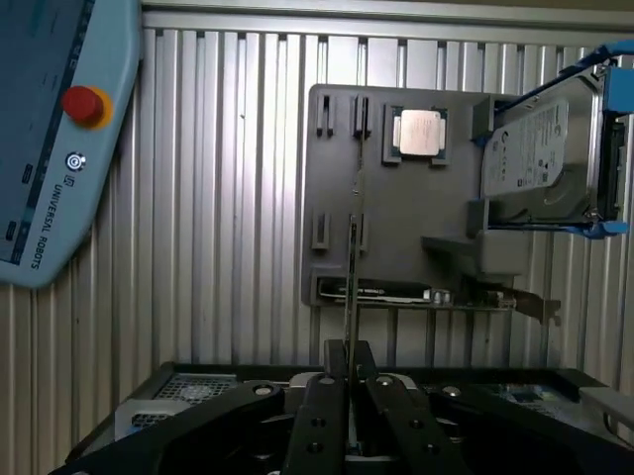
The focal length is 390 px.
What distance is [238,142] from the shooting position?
1.267 ft

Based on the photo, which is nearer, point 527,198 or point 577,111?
point 577,111

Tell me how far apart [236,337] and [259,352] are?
2.7 centimetres

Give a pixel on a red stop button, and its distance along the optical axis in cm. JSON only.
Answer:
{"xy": [84, 104], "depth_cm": 32.5}

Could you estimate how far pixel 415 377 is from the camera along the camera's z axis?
1.258ft

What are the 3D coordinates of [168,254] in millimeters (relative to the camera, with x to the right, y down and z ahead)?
(-147, 13, 387)

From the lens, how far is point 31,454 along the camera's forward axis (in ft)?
1.28

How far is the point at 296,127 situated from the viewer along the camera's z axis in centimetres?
38.4

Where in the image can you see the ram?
(349, 282)

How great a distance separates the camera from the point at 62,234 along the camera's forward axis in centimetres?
35.2

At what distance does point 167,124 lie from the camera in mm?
383

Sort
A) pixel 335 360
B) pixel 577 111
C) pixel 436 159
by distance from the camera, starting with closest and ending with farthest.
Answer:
pixel 335 360, pixel 577 111, pixel 436 159

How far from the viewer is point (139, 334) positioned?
388 millimetres

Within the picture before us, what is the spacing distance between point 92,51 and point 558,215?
0.40 metres

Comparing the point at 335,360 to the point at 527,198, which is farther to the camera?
the point at 527,198

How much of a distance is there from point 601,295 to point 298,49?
1.310 ft

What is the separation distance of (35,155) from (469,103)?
0.41m

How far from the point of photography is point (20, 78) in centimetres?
34.4

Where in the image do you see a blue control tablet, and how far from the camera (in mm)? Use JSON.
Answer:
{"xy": [50, 130], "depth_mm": 346}

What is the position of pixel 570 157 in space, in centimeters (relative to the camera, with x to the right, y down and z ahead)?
(16.5, -5.5, 25.0)
